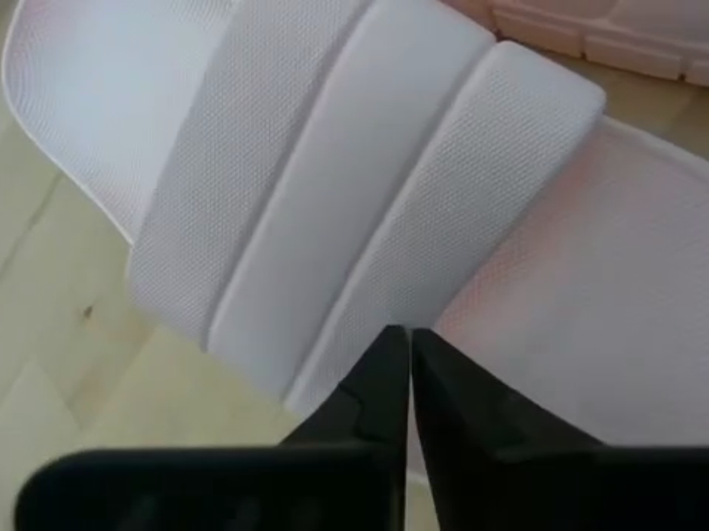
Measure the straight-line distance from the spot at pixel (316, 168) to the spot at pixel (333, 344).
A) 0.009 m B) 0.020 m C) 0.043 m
C
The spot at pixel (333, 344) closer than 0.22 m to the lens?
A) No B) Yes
B
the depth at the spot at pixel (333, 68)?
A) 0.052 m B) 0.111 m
B
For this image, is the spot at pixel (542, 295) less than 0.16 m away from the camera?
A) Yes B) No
A
